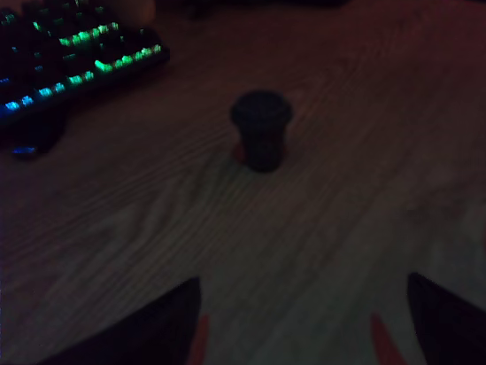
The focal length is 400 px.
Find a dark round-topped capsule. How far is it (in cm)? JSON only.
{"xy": [262, 130], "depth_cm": 22.0}
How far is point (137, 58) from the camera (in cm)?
31.6
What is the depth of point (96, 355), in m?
0.085
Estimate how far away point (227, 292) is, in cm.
17.6
